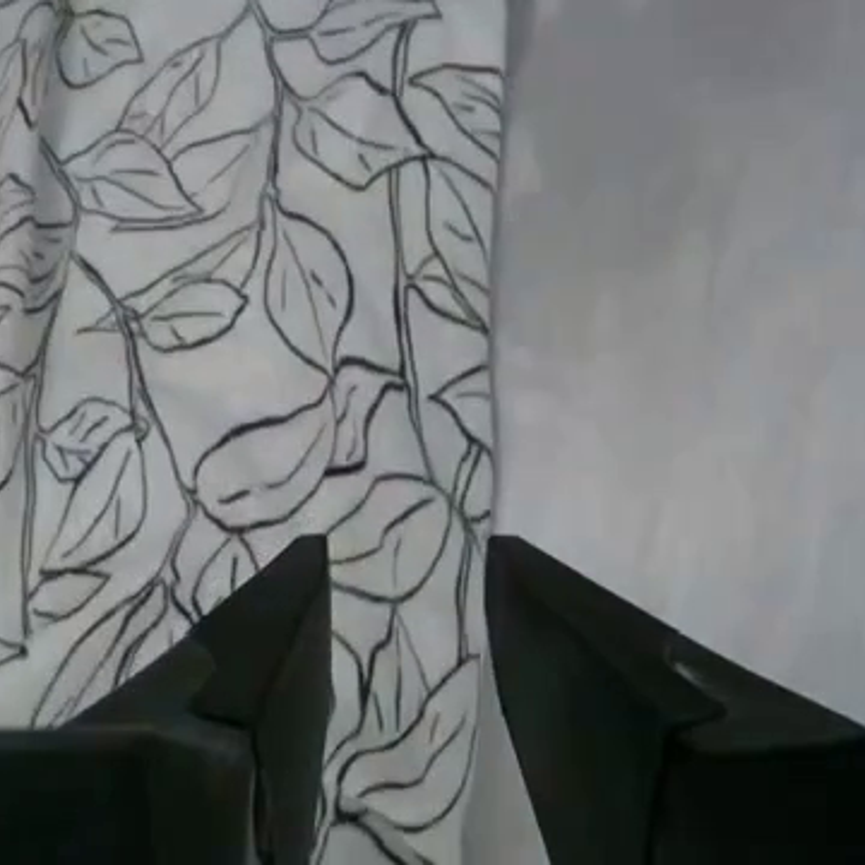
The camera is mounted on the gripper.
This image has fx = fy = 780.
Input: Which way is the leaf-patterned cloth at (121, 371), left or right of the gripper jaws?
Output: Left
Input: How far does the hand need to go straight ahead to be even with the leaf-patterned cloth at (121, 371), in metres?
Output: Approximately 0.124 metres
